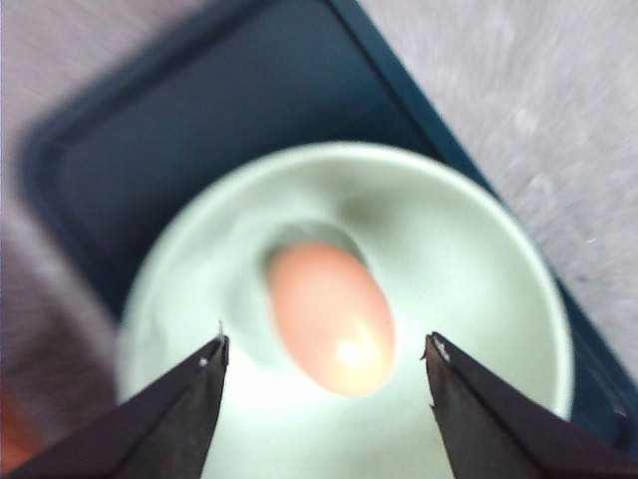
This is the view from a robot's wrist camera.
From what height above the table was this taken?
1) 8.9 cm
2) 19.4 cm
2) 19.4 cm
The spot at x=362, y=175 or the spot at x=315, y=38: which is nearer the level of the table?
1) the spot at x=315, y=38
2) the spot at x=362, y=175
1) the spot at x=315, y=38
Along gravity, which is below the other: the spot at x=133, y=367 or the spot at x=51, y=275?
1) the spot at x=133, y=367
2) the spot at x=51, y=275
2) the spot at x=51, y=275
